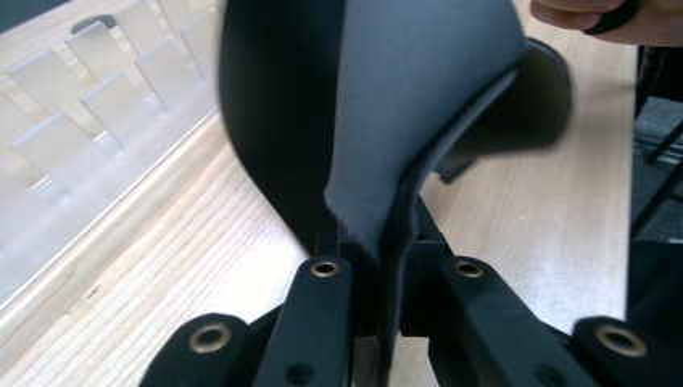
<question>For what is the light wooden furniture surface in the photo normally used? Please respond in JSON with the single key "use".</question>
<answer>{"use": "placing objects on and working at"}</answer>
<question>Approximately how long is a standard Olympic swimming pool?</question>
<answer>50 metres</answer>
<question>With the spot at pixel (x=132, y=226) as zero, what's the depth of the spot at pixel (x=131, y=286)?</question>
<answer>Approx. -3.4cm.</answer>
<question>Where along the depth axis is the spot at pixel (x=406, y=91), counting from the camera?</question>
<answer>Approx. 6.6cm.</answer>
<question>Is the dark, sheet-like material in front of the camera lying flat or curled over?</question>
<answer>Curled over</answer>
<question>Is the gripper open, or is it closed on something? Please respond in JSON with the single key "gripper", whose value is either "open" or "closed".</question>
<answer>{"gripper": "closed"}</answer>
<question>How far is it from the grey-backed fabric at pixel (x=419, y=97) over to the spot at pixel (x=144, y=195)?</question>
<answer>Approx. 25.4cm.</answer>
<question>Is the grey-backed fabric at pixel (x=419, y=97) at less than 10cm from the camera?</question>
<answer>Yes.</answer>
